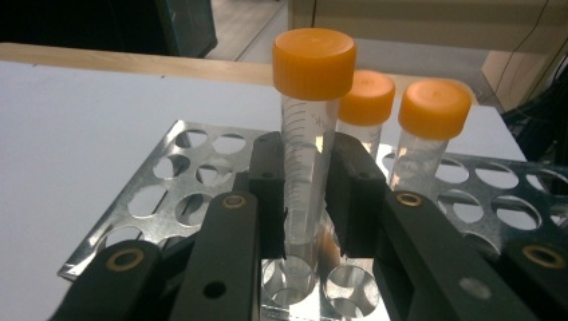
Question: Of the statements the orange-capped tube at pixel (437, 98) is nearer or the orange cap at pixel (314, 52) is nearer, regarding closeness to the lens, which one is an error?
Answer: the orange-capped tube is nearer

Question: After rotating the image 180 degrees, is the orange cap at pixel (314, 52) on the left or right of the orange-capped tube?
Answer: right

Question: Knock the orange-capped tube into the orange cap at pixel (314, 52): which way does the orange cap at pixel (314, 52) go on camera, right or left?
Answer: left

